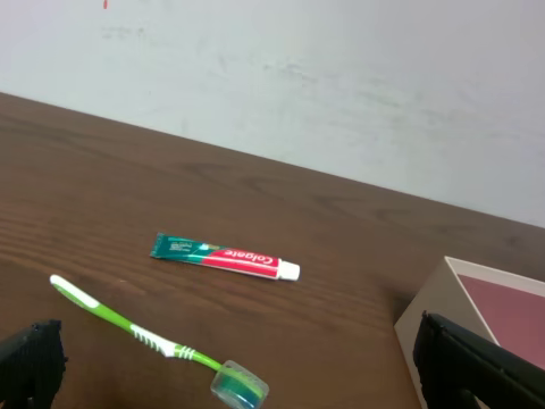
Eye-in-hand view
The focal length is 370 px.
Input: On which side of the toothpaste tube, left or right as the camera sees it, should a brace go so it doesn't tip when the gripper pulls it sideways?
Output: right
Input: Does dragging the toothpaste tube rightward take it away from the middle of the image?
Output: no
